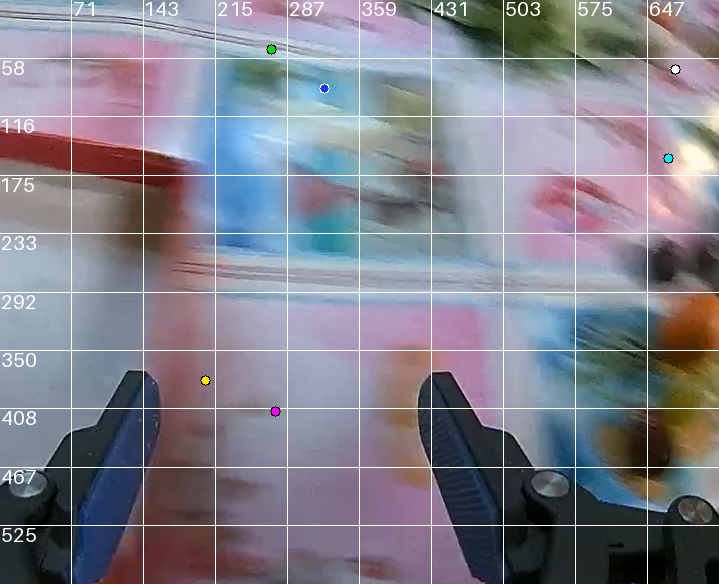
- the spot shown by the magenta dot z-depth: 171 millimeters.
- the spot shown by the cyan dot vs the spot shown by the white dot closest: The spot shown by the cyan dot.
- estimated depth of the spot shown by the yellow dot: 172 millimeters.
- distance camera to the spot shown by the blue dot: 245 millimeters.
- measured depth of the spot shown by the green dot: 250 millimeters.
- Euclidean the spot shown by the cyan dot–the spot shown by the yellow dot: 268 millimeters.
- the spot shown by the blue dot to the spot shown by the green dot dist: 38 millimeters.
